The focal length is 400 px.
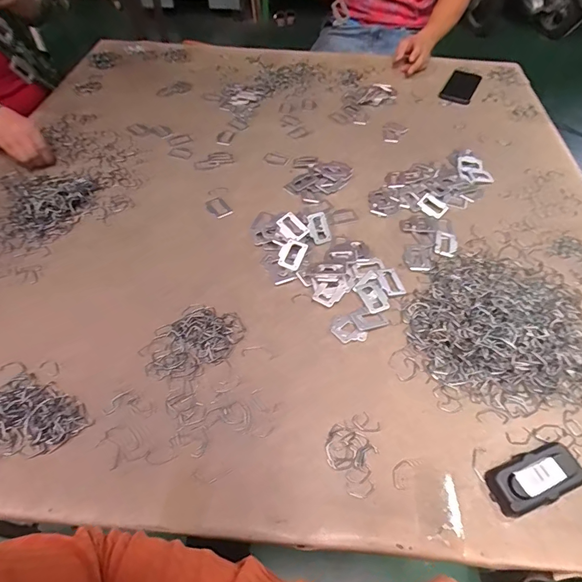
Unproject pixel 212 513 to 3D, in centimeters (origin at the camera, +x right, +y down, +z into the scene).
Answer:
(-8.3, 23.5, 41.8)

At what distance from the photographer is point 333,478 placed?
45.2 cm

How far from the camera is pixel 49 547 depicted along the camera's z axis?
0.891 feet

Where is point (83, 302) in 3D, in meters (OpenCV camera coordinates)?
(-0.317, 0.017, 0.604)

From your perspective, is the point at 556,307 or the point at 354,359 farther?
the point at 556,307

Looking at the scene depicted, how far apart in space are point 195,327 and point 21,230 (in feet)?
1.237

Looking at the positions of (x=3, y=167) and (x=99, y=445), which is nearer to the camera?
(x=99, y=445)

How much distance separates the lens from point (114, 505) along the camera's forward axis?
16.55 inches

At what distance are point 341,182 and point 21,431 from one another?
0.648m

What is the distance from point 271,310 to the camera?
1.937ft

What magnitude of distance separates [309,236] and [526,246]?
1.253ft

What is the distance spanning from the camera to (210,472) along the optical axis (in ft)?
1.472

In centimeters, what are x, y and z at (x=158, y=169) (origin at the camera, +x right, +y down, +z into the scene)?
(-26.5, -24.4, 79.0)

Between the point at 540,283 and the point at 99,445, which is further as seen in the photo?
the point at 540,283

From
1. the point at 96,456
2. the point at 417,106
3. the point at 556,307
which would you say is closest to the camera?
the point at 96,456

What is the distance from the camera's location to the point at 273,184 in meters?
0.791

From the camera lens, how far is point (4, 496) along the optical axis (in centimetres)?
43.3

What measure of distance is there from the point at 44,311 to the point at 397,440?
1.742 feet

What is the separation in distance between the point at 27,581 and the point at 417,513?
1.175 ft

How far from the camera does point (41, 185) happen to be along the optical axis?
2.398 feet

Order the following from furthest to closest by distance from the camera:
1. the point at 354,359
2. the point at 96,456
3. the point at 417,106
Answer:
1. the point at 417,106
2. the point at 354,359
3. the point at 96,456

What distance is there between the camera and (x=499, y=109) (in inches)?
39.58

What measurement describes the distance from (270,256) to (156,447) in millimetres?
330
